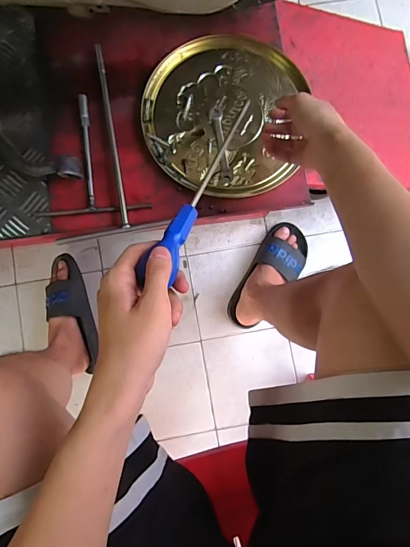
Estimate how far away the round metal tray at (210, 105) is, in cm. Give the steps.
Opposite edges: (142, 93), (309, 92)
True size across the view ≈ 25.9 cm
Size in pixels = √((309 − 142)² + (93 − 92)²) = 167 px
Focal length ≈ 380 px
Distance = focal length × true size ÷ size in pixels = 380 × 25.9 ÷ 167 = 58.9 cm
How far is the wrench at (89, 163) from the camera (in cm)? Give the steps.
Opposite edges: (83, 93), (83, 215)
True size across the view ≈ 18.3 cm
Size in pixels = 215 − 93 = 122 px
Distance = focal length × true size ÷ size in pixels = 380 × 18.3 ÷ 122 = 57.0 cm
